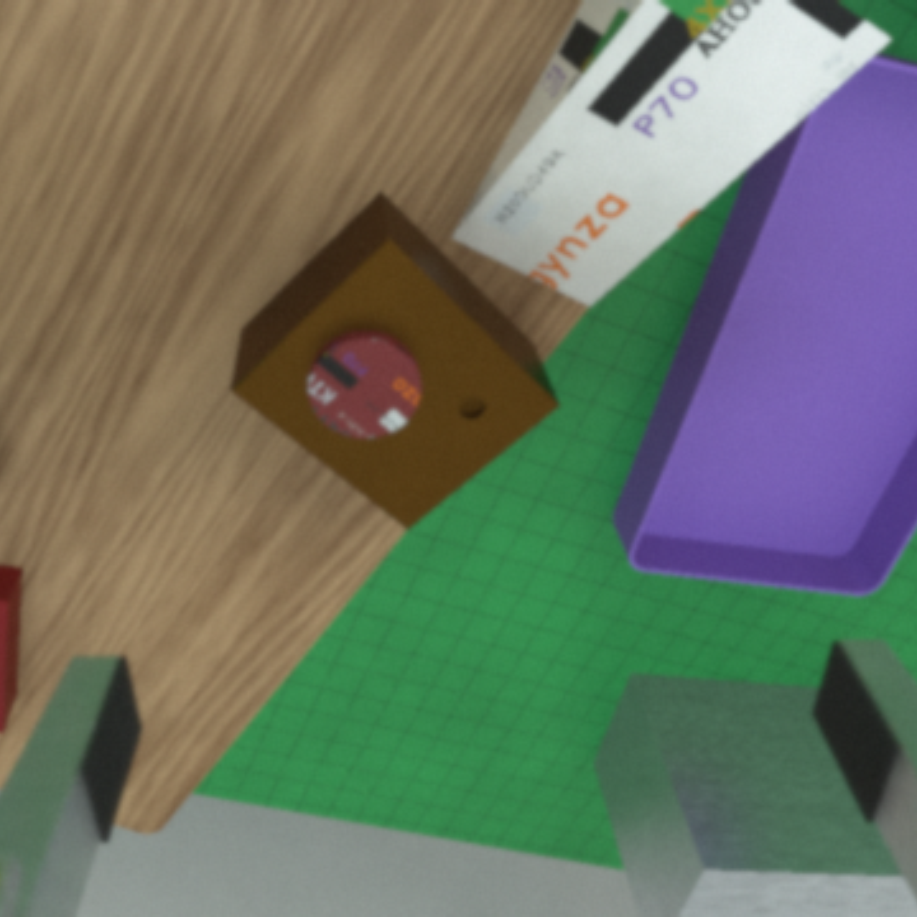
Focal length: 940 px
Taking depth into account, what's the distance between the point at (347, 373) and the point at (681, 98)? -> 12.9cm
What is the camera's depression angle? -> 56 degrees
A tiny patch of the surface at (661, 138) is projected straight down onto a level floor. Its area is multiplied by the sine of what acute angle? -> 60 degrees
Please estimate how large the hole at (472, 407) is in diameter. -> 0.9cm
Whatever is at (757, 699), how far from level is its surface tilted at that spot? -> 90 degrees
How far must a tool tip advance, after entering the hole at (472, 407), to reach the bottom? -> 0.4cm
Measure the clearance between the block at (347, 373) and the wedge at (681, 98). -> 0.6cm
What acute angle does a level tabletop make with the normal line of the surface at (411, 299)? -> 90 degrees
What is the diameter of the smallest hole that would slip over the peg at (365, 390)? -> 3.6cm
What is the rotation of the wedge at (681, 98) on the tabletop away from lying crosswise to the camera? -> 61 degrees
